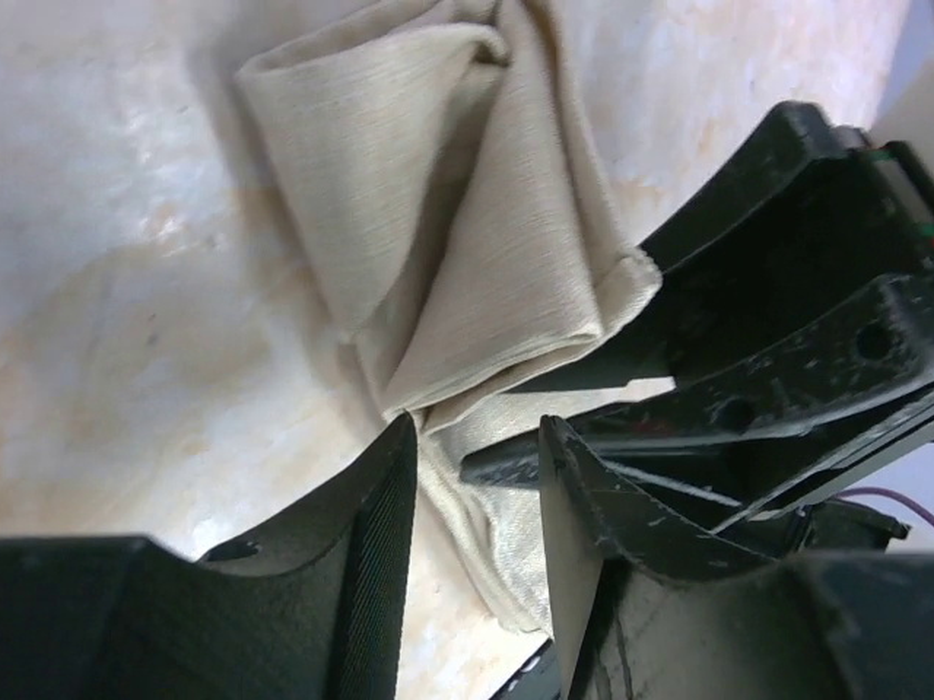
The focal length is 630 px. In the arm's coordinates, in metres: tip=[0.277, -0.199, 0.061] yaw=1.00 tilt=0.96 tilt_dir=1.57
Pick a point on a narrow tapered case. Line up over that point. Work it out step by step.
Narrow tapered case: at (432, 175)
Going straight down, the gripper lands at: (401, 397)
Gap right in the image ≈ 0.017 m
Gap up in the image ≈ 0.055 m
Image right, in the arm's axes = (cos(yaw), sin(yaw)) = (cos(1.00), sin(1.00)) = (0.540, 0.841)
Image up, in the arm's axes = (-sin(yaw), cos(yaw)) = (-0.841, 0.540)
Move = gap right × image right + gap up × image up = 0.017 × (0.540, 0.841) + 0.055 × (-0.841, 0.540) = (-0.037, 0.044) m
Target = tip + move = (0.277, -0.199) + (-0.037, 0.044) = (0.240, -0.155) m
Distance to move = √((-0.037)² + 0.044²) = 0.057 m
Lined up already (within 0.02 m)? 0.057 ≥ 0.02, so no
